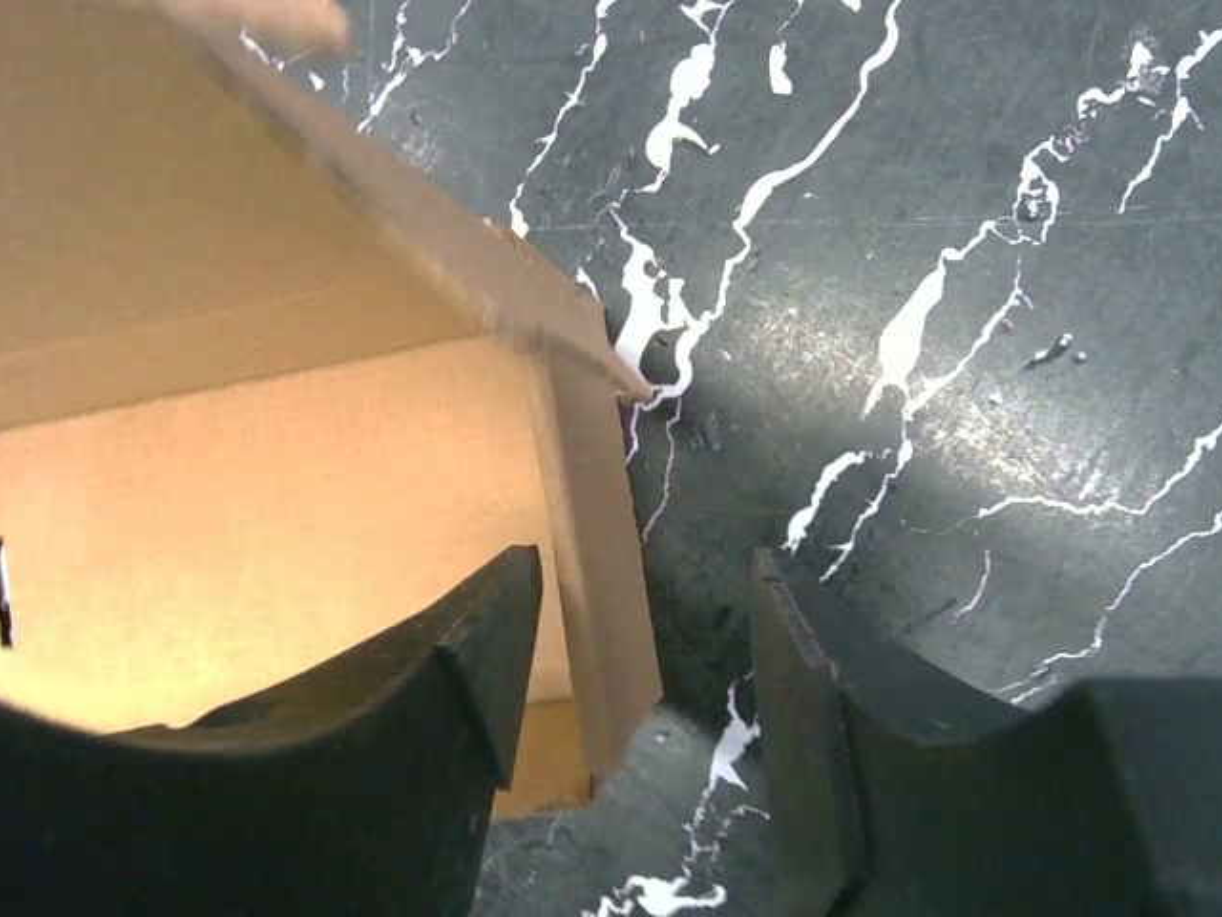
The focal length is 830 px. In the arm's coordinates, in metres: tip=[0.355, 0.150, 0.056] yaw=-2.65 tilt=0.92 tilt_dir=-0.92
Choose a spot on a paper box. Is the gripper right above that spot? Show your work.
Paper box: at (245, 383)
Going straight down, the gripper lands at: (683, 550)
Error right in the picture ≈ -0.112 m
Error up in the picture ≈ 0.042 m
Picture right, in the arm's axes = (cos(yaw), sin(yaw)) = (cos(-2.65), sin(-2.65)) = (-0.882, -0.472)
Picture up, in the arm's axes = (-sin(yaw), cos(yaw)) = (0.472, -0.882)
Move = error right · picture right + error up · picture up = -0.112 · (-0.882, -0.472) + 0.042 · (0.472, -0.882) = (0.119, 0.016) m
Goal = tip + move = (0.355, 0.150) + (0.119, 0.016) = (0.474, 0.166) m
Distance to move = √(0.119² + 0.016²) = 0.120 m
Lined up (within 0.02 m)? 0.120 ≥ 0.02, so no
